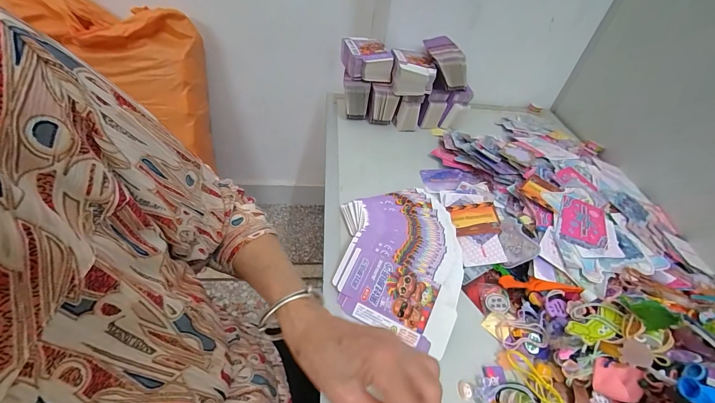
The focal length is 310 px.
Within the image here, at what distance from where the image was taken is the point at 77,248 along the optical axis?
156mm

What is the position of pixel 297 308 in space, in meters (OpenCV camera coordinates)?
(-0.053, 0.094, 0.269)

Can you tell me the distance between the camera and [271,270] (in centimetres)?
29.7

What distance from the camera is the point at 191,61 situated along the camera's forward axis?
0.827 m

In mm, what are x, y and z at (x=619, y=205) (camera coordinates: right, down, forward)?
(436, 7, 510)

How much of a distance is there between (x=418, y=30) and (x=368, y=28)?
17.8 cm

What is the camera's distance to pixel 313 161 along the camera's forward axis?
1.249 meters

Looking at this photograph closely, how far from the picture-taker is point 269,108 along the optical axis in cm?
126.5

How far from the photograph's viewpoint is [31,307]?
141 millimetres

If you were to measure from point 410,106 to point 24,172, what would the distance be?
2.088 ft

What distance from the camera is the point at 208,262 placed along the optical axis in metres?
0.343

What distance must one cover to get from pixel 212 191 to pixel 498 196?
457 millimetres

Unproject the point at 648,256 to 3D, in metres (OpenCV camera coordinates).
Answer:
(0.426, 0.080, 0.449)

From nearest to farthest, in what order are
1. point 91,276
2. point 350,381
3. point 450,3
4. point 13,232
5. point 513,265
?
point 13,232
point 91,276
point 350,381
point 513,265
point 450,3

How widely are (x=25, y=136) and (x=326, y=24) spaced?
1.101 meters

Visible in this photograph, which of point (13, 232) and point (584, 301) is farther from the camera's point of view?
point (584, 301)

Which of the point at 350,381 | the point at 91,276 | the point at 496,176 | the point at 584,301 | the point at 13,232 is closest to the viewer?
the point at 13,232

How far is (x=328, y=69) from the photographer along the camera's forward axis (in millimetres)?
1139

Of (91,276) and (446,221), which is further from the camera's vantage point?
(446,221)

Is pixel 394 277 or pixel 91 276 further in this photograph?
pixel 394 277

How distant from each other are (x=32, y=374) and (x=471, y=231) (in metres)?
0.491

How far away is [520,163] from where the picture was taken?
0.586 metres

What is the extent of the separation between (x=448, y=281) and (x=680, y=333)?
243 mm
